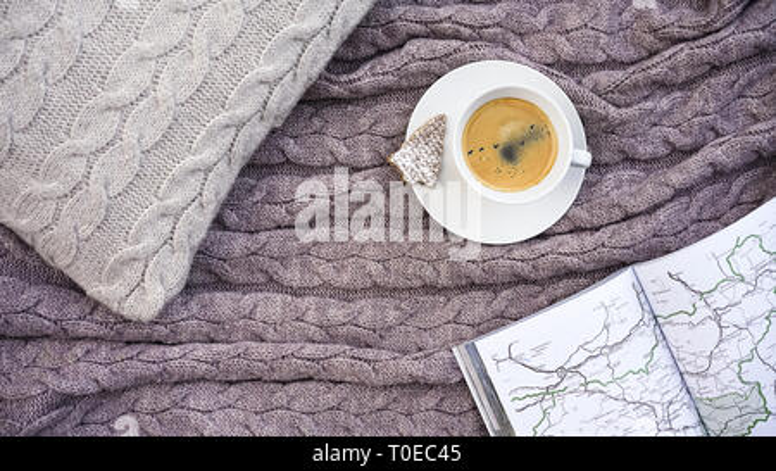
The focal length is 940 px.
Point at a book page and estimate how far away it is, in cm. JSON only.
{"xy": [590, 368], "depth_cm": 77.6}
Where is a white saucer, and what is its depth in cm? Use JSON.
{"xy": [471, 202], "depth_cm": 77.4}
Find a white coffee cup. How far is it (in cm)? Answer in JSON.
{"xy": [561, 133], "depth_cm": 74.7}
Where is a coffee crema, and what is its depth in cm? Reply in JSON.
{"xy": [509, 144], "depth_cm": 76.3}
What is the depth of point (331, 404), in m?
0.795
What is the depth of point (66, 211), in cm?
73.3
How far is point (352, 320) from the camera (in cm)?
79.8
